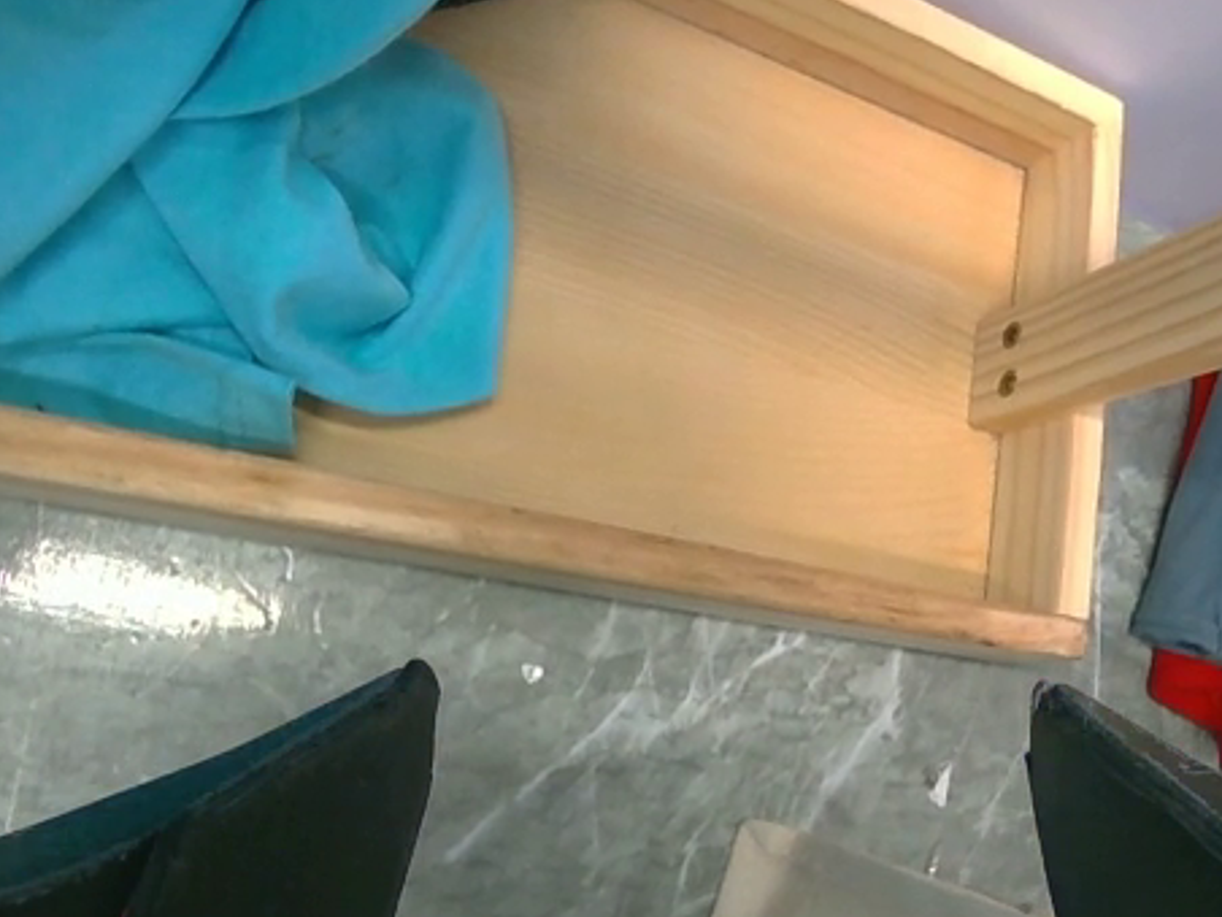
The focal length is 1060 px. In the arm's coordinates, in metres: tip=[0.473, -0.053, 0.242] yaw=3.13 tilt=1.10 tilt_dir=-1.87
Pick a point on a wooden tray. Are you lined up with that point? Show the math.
Wooden tray: at (788, 177)
Where the gripper would land if lowered vertically: (426, 711)
Gap right in the image: about 0.123 m
Gap up in the image: about 0.211 m
Image right, in the arm's axes = (cos(yaw), sin(yaw)) = (cos(3.13), sin(3.13)) = (-1.000, 0.012)
Image up, in the arm's axes = (-sin(yaw), cos(yaw)) = (-0.012, -1.000)
Move = gap right * image right + gap up * image up = 0.123 * (-1.000, 0.012) + 0.211 * (-0.012, -1.000) = (-0.126, -0.210) m
New position = tip + move = (0.473, -0.053) + (-0.126, -0.210) = (0.347, -0.263) m
Distance to move = sqrt((-0.126)^2 + (-0.210)^2) = 0.245 m
Lined up (within 0.02 m)? 0.245 >= 0.02, so no
